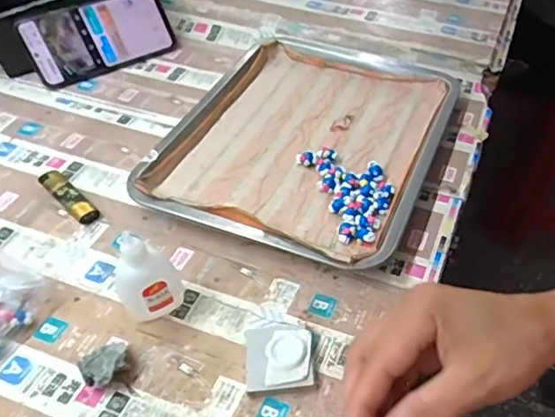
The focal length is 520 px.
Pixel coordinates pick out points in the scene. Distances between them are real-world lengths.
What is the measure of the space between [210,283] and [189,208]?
7.3cm

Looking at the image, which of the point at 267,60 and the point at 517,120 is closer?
the point at 267,60

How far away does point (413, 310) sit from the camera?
0.859ft

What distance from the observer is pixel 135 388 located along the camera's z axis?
393 mm

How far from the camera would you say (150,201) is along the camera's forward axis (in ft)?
1.615

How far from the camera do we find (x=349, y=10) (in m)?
0.691

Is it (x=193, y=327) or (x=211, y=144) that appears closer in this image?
(x=193, y=327)

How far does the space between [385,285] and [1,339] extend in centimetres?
29.8

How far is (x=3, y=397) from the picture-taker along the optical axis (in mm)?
396

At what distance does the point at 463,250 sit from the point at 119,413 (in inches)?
39.55

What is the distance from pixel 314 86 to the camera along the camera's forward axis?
62.2 cm

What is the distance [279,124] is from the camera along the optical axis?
23.18 inches

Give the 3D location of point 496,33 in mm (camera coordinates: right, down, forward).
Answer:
(274, -219, 627)

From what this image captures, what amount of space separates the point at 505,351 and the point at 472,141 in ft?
1.118

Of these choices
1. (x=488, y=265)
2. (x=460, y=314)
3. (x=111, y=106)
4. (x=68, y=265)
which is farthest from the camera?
(x=488, y=265)

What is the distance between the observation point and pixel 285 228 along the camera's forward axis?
0.488 m

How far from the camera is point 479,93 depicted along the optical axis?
586mm

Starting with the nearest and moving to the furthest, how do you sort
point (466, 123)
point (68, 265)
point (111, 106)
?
1. point (68, 265)
2. point (466, 123)
3. point (111, 106)

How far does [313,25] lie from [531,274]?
0.840m

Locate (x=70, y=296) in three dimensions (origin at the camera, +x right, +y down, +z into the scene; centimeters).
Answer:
(-16.7, 7.2, 45.4)

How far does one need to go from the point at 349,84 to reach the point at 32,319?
1.336 ft

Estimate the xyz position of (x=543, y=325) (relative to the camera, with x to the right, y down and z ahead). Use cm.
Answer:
(14.0, 6.2, 25.5)
